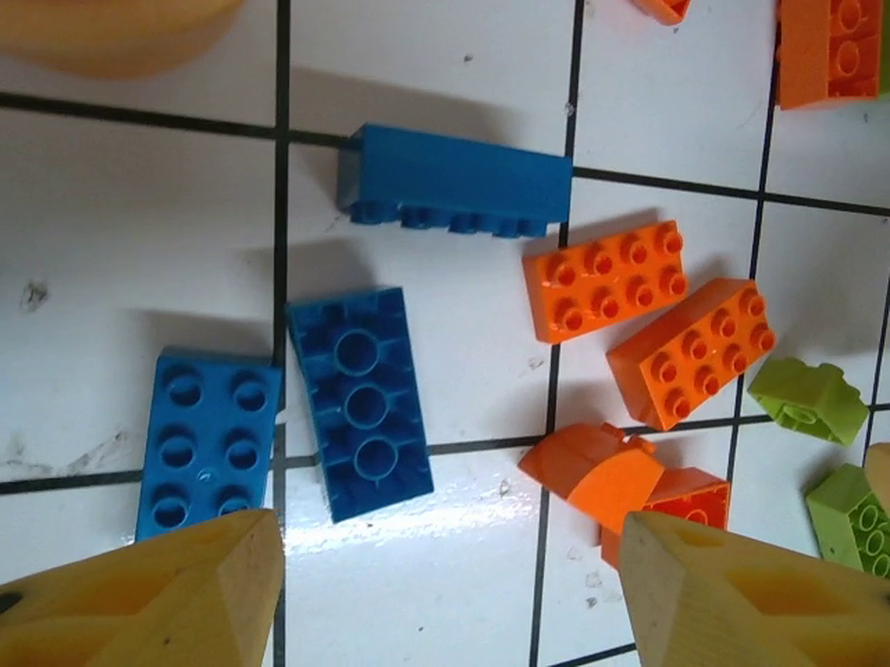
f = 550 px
Is the tile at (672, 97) situated to the left of the gripper?
(A) Yes
(B) No
Answer:
B
Which lateral direction should the orange brick at (591, 285) be displaced in so that it is horizontally centred in the frame, the camera remaining stationary?
(A) right
(B) left
Answer:
B
So the gripper's too far from the tile — which way should it move in the image, up or down?
(A) up
(B) down
Answer:
A
Compared to the orange brick at (591, 285), which way vertically is the tile in the image, down or up?
(A) down
(B) up
Answer:
B
